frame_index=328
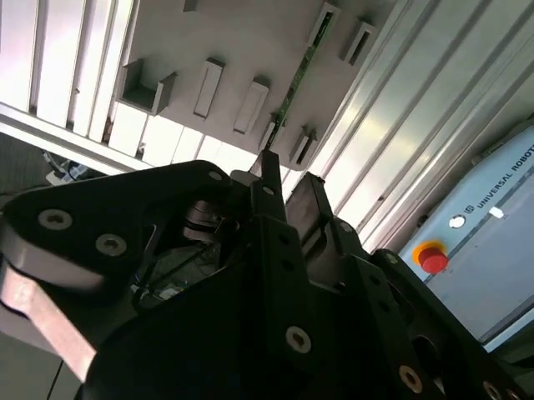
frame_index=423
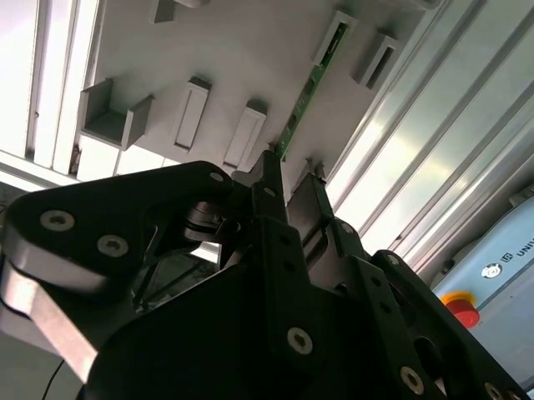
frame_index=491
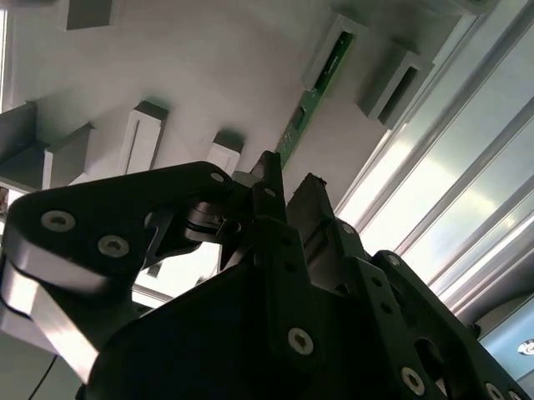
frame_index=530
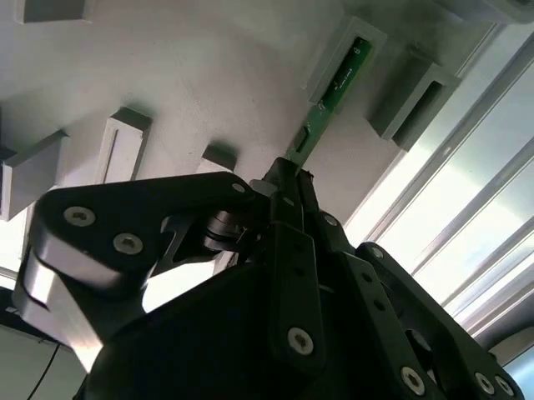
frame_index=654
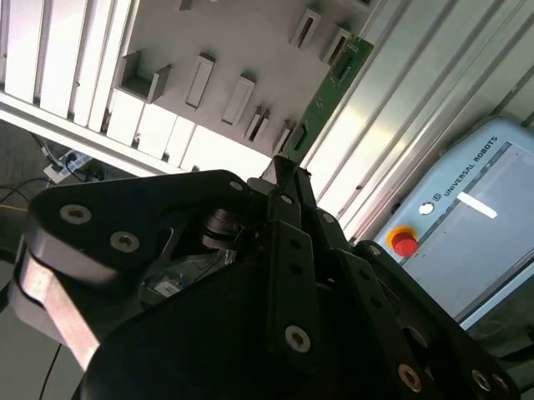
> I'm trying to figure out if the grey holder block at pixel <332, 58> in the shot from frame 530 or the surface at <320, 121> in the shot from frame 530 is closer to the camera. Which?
The grey holder block at pixel <332, 58> in the shot from frame 530
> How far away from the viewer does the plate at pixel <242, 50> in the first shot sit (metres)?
Roughly 0.307 m
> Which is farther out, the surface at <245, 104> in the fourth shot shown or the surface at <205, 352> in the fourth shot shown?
The surface at <245, 104> in the fourth shot shown
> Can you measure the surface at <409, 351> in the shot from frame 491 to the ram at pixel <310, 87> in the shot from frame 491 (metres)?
Roughly 0.125 m
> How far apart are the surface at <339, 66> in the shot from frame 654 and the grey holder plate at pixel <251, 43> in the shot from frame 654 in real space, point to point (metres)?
Roughly 0.195 m
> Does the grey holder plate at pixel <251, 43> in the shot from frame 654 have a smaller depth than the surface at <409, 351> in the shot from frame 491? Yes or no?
No
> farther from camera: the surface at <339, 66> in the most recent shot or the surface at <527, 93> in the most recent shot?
The surface at <527, 93> in the most recent shot
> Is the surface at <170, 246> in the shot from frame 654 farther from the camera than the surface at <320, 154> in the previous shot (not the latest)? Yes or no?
No
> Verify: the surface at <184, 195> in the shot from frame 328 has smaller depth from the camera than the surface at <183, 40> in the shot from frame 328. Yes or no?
Yes
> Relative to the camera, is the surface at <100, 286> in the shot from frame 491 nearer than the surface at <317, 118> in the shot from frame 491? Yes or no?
Yes
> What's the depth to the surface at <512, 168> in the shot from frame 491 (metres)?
Roughly 0.206 m
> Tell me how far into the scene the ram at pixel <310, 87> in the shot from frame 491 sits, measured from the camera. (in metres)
Roughly 0.162 m
